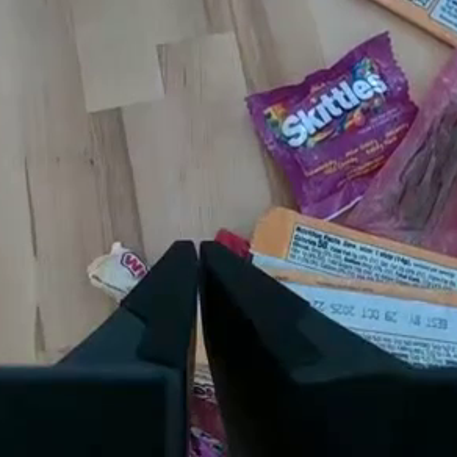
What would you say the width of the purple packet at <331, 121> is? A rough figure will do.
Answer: Roughly 7 centimeters
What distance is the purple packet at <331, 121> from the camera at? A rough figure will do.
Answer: Roughly 25 centimeters
